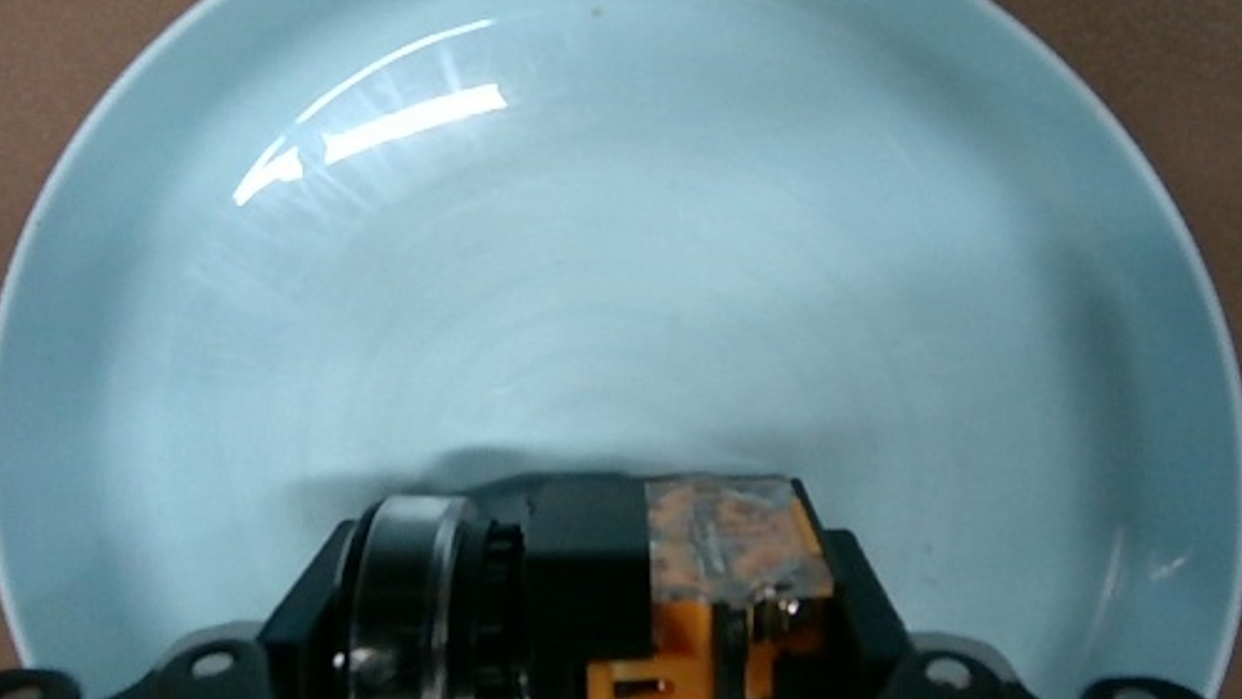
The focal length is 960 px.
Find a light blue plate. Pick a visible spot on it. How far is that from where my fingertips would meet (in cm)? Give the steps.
Where the fingertips would meet: pixel (597, 596), depth ~ 16.4 cm
Light blue plate: pixel (596, 172), depth ~ 14.4 cm
Ahead = object depth - fingertip depth = 14.4 - 16.4 = -2.0 cm
Right of the fingertips ~ 0.1 cm
Down from the fingertips ~ -7.1 cm
Total distance = sqrt(ahead**2 + right**2 + down**2) = sqrt((-2.0)**2 + 0.1**2 + (-7.1)**2) = 7.4 cm
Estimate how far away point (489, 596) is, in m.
0.128
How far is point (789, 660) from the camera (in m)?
0.121
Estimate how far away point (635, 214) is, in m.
0.144
